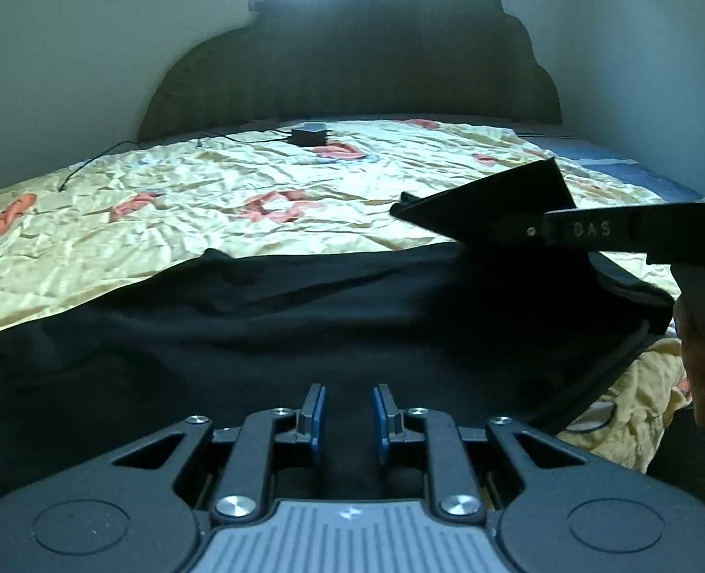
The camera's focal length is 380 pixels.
Question: I need the depth offset of the dark scalloped headboard at pixel (x=353, y=63) relative to the yellow flowered cover at pixel (x=230, y=216), please.
Answer: It's 798 mm deeper.

Question: please estimate depth for pixel (x=503, y=182)
Answer: Roughly 196 mm from the viewpoint.

Question: Estimate the distance from the camera to pixel (x=357, y=118).
Answer: Pixel (x=357, y=118) sits about 1290 mm away.

Question: what is distance between the yellow flowered cover at pixel (x=230, y=216) and pixel (x=503, y=182)
Answer: About 285 mm.

Question: I wonder if pixel (x=43, y=285) is further away from the camera than pixel (x=484, y=410). Yes or no?
Answer: yes

Question: Find the depth of pixel (x=291, y=157).
Answer: Close to 588 mm.

Question: Pixel (x=150, y=399) is how far from the camera?
Answer: It's roughly 164 mm from the lens.

